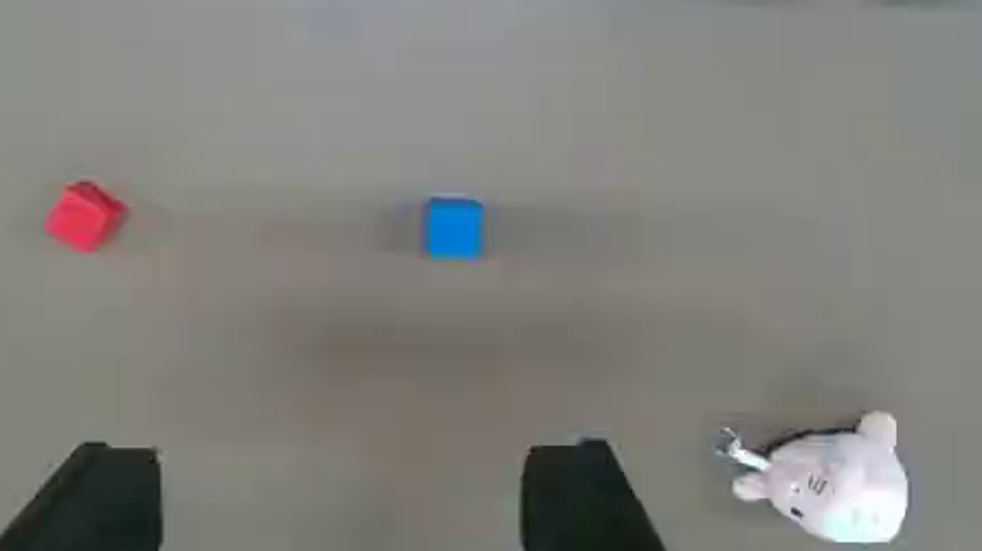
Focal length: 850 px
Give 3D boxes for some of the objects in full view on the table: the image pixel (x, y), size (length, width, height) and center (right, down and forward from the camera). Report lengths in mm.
1. pink plush toy: [840, 486]; [121, 63, 72]; [237, 144, 650] mm
2. red cube: [84, 216]; [41, 40, 35]; [-280, -40, 570] mm
3. blue cube: [453, 225]; [39, 38, 34]; [-27, -35, 595] mm

